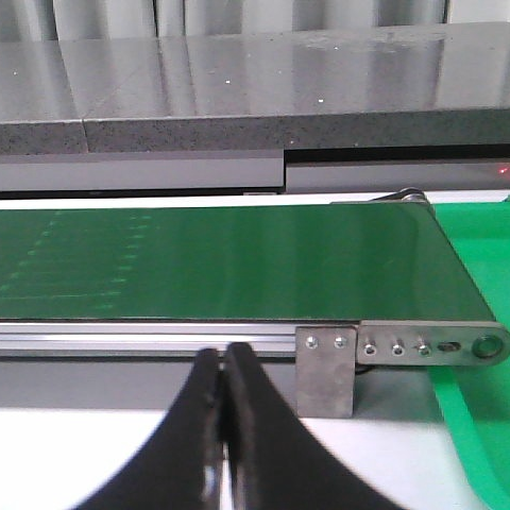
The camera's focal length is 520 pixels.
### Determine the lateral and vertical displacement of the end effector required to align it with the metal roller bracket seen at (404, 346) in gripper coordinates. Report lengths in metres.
0.096 m right and 0.083 m down

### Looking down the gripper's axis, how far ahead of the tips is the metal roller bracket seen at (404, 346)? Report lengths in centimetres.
approximately 15.1 cm

